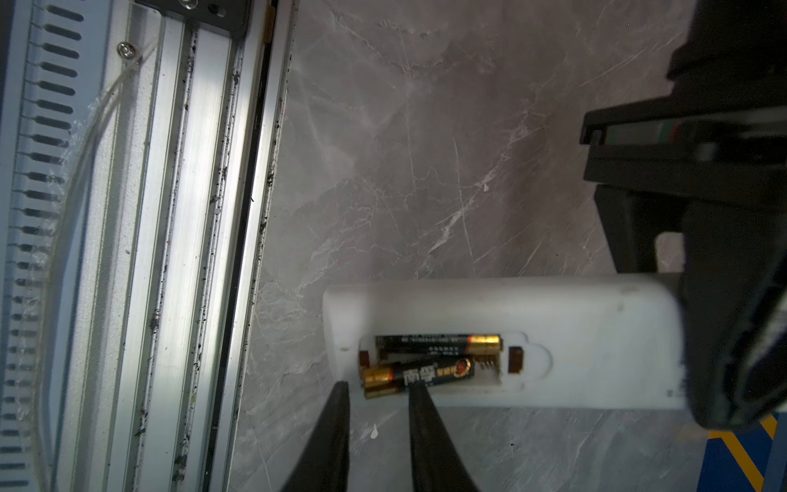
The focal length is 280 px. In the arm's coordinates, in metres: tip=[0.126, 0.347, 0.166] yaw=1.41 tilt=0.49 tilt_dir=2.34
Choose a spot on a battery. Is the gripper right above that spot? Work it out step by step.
Battery: pixel (389, 378)
Spot straight below the gripper: (374, 382)
Offset right in the picture ≈ 0.006 m
Offset up in the picture ≈ 0.001 m
Picture right, in the arm's axes = (cos(yaw), sin(yaw)) = (cos(1.41), sin(1.41)) = (0.160, 0.987)
Picture up, in the arm's axes = (-sin(yaw), cos(yaw)) = (-0.987, 0.160)
Move = offset right × picture right + offset up × picture up = 0.006 × (0.160, 0.987) + 0.001 × (-0.987, 0.160) = (0.000, 0.006) m
Target = tip + move = (0.126, 0.347) + (0.000, 0.006) = (0.126, 0.353) m
Length of the move = √(0.000² + 0.006²) = 0.006 m
Lined up (within 0.02 m)? 0.006 < 0.02, so yes
